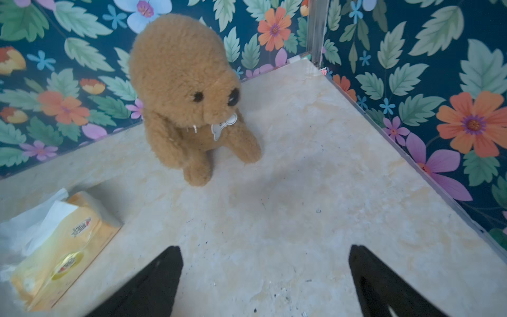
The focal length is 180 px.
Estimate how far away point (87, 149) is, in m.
0.438
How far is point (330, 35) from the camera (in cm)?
42.7
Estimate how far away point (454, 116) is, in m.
0.258
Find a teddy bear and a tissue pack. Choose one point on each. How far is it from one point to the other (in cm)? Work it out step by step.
Teddy bear: at (186, 90), depth ~ 18.6 cm
Tissue pack: at (63, 242), depth ~ 26.1 cm
Difference across the image ~ 28.0 cm
Depth difference = 26.1 - 18.6 = 7.5 cm
Distance = sqrt(difference across the image**2 + depth difference**2) = sqrt(28.0**2 + 7.5**2) = 29.0 cm
